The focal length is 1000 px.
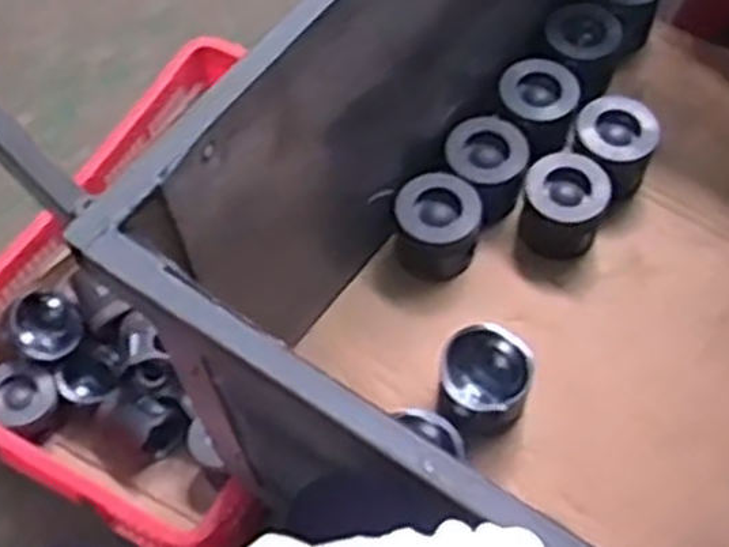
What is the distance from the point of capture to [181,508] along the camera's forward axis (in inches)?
46.91

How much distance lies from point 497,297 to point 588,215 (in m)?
0.123

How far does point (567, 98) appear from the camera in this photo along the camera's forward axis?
3.599ft

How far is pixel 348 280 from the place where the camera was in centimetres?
101.1

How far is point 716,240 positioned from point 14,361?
81.4cm

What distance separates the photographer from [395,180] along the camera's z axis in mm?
1025

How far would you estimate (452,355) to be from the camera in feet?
3.109

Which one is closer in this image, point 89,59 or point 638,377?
point 638,377

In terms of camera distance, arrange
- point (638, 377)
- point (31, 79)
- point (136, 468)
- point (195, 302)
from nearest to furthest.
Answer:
point (195, 302), point (638, 377), point (136, 468), point (31, 79)

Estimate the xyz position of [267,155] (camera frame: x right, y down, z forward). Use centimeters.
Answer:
(-7.4, -9.0, 76.7)

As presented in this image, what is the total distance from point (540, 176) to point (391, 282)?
18.7 cm

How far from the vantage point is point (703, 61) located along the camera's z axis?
1.184 metres

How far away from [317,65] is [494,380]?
359 mm

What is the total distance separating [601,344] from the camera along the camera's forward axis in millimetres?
989

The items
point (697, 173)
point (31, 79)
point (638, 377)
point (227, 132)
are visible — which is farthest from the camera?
point (31, 79)

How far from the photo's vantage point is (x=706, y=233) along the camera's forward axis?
3.483 ft

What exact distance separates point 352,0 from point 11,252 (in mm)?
635

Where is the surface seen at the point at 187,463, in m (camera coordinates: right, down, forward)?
(-0.214, 0.229, 1.215)

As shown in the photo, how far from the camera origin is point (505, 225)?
3.470ft

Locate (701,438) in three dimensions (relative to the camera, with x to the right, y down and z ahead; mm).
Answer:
(320, 157, 949)

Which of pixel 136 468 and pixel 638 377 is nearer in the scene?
pixel 638 377

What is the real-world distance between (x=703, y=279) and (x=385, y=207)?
13.28 inches

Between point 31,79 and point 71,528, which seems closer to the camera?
point 71,528
